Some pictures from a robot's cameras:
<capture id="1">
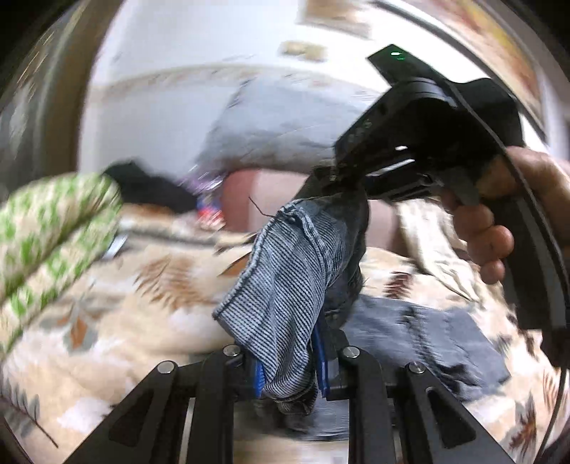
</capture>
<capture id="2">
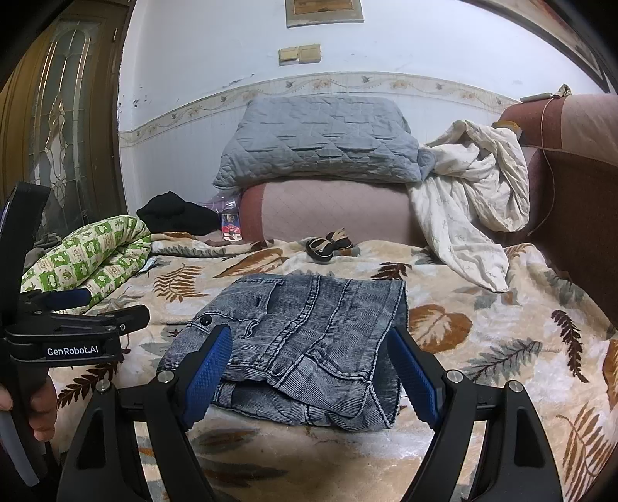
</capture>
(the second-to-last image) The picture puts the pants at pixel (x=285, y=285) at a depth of 9.7 centimeters.
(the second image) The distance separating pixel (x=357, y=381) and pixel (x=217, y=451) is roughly 14.2 centimeters.
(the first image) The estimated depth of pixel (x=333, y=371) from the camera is 7.2 centimeters.
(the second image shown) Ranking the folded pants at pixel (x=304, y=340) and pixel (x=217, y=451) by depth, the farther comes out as the folded pants at pixel (x=304, y=340).
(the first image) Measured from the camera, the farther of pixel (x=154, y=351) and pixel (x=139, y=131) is pixel (x=139, y=131).
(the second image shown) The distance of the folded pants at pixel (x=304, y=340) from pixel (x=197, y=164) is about 101.5 centimeters.
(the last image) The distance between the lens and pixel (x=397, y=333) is 10.2 centimeters.
